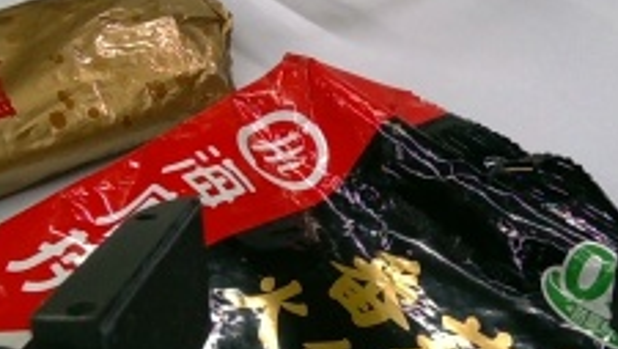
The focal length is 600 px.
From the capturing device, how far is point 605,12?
0.894ft

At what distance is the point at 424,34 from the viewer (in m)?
0.256

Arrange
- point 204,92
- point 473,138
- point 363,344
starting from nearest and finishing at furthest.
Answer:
point 363,344
point 473,138
point 204,92

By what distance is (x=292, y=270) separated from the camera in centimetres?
13.9

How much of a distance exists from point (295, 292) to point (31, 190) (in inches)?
4.04

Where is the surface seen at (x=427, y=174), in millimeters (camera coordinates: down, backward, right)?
(0, -158, 32)

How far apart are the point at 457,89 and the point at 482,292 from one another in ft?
0.367

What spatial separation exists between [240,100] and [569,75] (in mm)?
142

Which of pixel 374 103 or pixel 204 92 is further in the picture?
pixel 204 92

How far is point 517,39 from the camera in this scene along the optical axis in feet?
0.838

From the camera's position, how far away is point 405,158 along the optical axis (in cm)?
16.1

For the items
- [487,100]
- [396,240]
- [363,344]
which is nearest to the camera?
[363,344]

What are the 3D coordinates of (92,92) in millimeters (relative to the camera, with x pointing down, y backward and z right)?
(-25, -189, -66)

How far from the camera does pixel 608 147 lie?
0.211 metres

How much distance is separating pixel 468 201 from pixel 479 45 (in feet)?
0.401

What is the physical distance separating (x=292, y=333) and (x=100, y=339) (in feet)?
0.219

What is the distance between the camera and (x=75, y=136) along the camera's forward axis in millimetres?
185

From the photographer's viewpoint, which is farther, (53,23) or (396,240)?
(53,23)

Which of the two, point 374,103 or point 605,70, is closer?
point 374,103

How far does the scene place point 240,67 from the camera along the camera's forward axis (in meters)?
0.239

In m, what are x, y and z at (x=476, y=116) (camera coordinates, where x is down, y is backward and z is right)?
(-0.022, -0.220, 0.063)

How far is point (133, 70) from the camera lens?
19.5 cm

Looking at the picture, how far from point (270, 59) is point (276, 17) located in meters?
0.029
